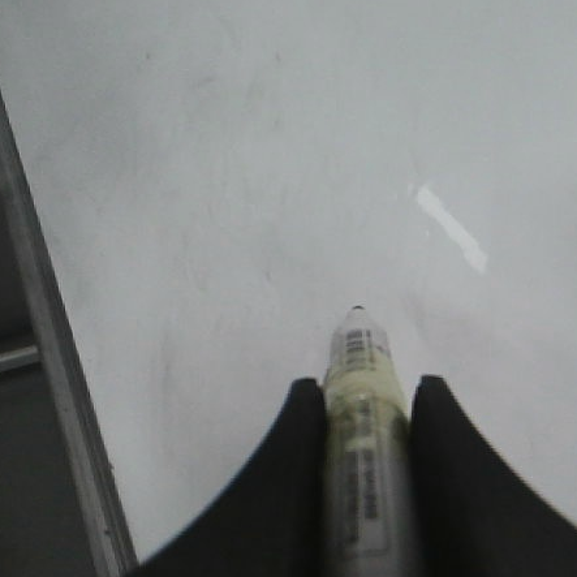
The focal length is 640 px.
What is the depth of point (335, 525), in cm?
7.6
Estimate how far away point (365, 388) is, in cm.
9.7
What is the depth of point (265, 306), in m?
0.253
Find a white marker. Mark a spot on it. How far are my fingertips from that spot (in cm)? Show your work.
Where the fingertips would meet: pixel (375, 426), depth: about 11.7 cm
White marker: pixel (370, 513), depth: about 7.5 cm
Forward = object depth - fingertip depth = 7.5 - 11.7 = -4.2 cm
Right of the fingertips: about -0.1 cm
Down from the fingertips: about -0.1 cm
Distance = sqrt(forward^2 + right^2 + down^2) = sqrt((-4.2)^2 + (-0.1)^2 + (-0.1)^2) = 4.2 cm
